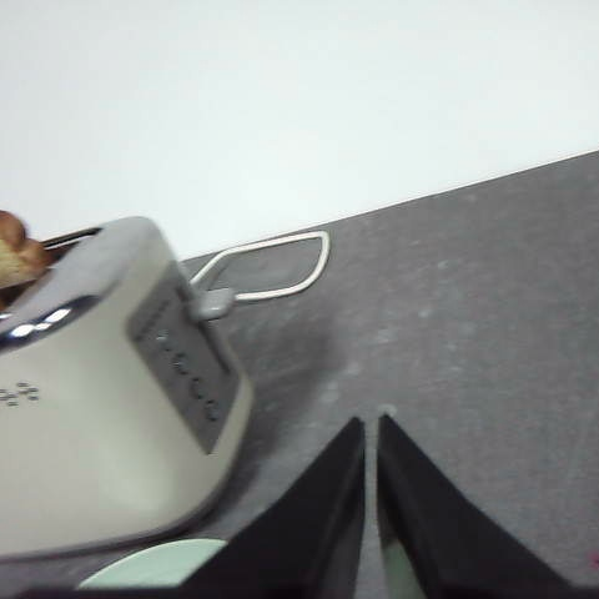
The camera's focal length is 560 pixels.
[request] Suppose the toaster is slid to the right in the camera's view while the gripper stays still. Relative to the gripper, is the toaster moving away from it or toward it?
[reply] toward it
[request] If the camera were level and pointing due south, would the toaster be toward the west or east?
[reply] east
